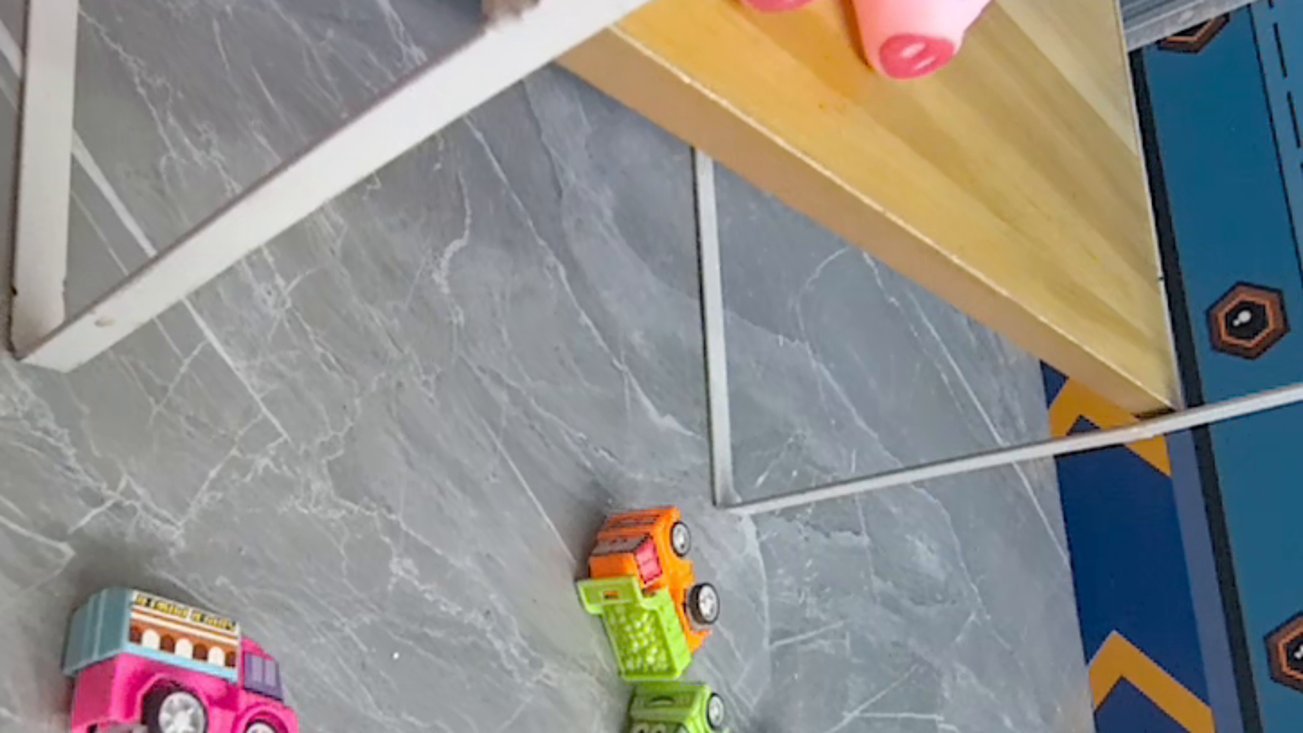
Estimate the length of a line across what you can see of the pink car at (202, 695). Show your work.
Physical size ~ 4.7 cm
Endpoints: (73, 678), (291, 707)
Size in pixels = sqrt((291 - 73)**2 + (707 - 678)**2) = 220 px
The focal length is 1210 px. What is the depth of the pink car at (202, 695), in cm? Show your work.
Depth = focal length * physical size / size in pixels = 1210 * 4.7 / 220 = 25.9 cm
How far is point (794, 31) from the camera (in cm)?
21.7
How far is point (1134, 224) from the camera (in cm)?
36.8
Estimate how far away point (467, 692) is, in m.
0.357
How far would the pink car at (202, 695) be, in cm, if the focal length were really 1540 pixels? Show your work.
Depth = focal length * physical size / size in pixels = 1540 * 4.7 / 220 = 32.9 cm
